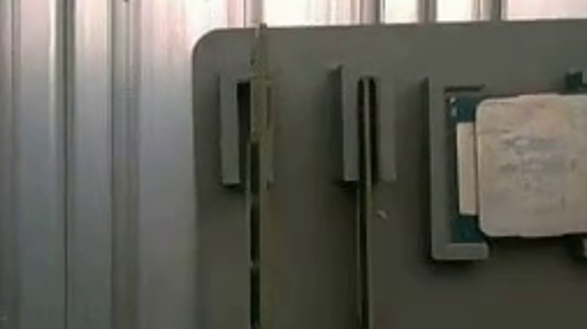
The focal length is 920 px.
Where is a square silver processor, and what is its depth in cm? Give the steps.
Location: (539, 154)
Edges: (535, 96), (542, 238)
Size in pixels = √((542 - 535)² + (238 - 96)²) = 142 px
Physical size ≈ 4.3 cm
Depth = focal length × physical size / size in pixels = 920 × 4.3 / 142 = 27.9 cm
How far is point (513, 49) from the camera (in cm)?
29.2
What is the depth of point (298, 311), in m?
0.30
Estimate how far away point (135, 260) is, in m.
0.30
